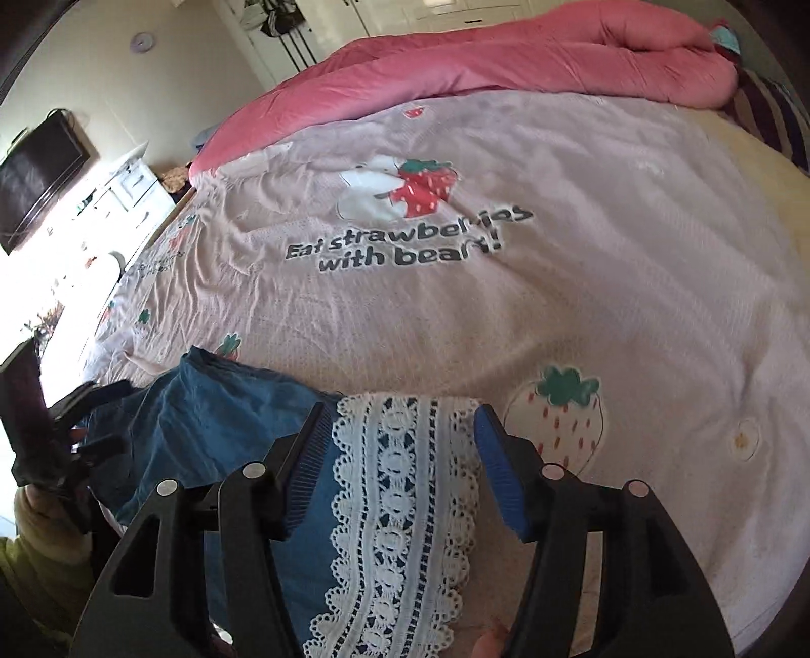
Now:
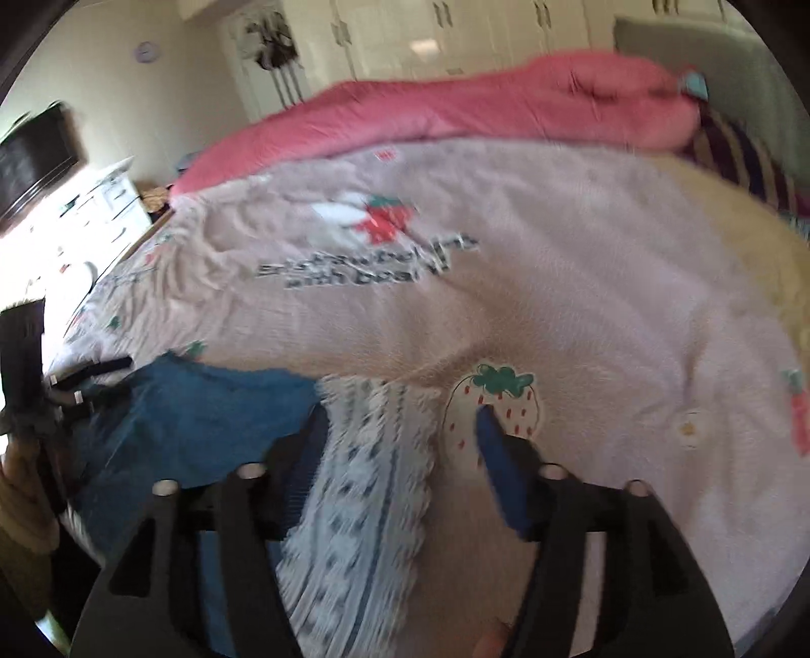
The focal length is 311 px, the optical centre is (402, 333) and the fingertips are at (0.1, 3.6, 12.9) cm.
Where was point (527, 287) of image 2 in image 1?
[587, 270]
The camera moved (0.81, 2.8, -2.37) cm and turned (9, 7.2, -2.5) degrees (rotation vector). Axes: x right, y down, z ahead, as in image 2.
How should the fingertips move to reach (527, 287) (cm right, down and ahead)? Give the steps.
Same point in image 1: (587, 270)
Lens distortion: too large to triangulate
Depth ~ 22.5 cm
Right of the camera ~ 9.7 cm
Down from the camera ~ -3.6 cm
From the fingertips = (right, down, depth) - fingertips = (9.7, -3.6, 22.5) - (0.1, 3.6, 12.9) = (9.6, -7.2, 9.6) cm
Between the fingers? no
